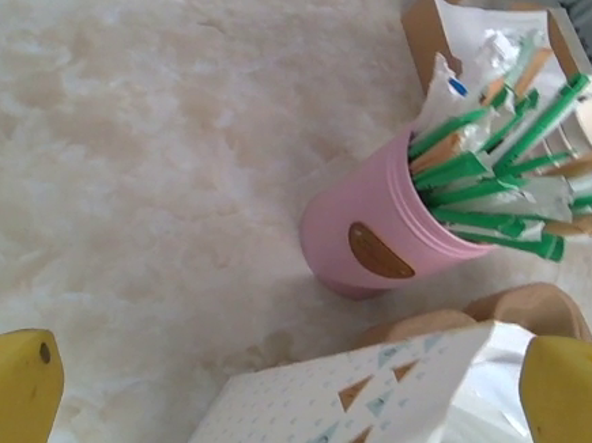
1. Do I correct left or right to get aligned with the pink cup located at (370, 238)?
right
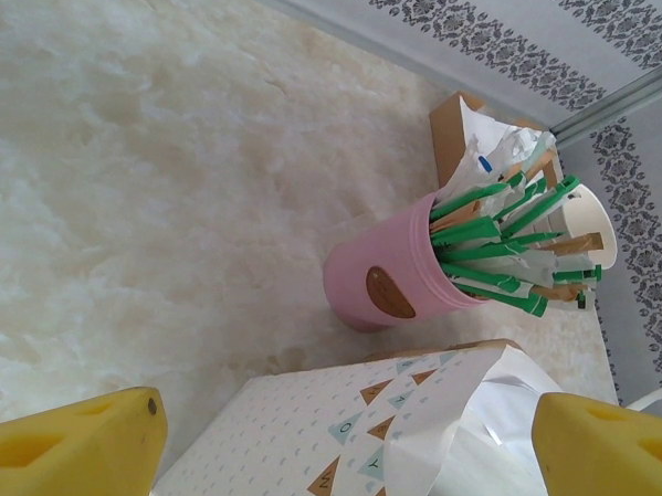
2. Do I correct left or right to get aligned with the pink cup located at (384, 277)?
right
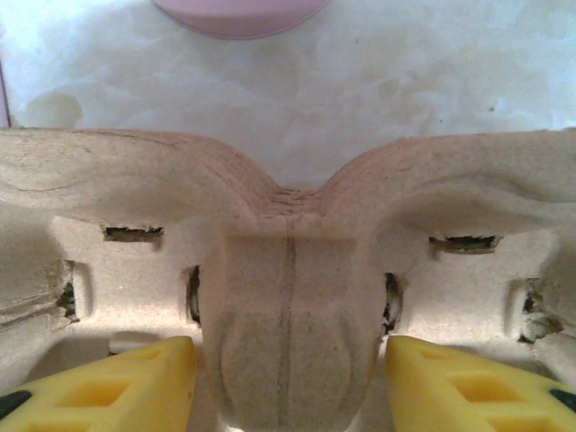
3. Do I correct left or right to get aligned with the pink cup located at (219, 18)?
left
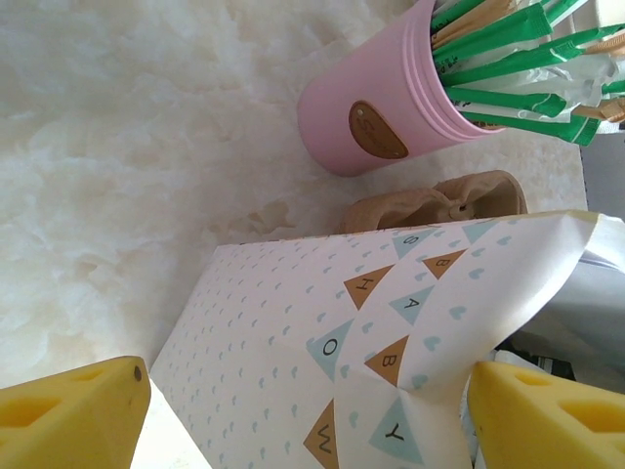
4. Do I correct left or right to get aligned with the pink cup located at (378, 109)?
right
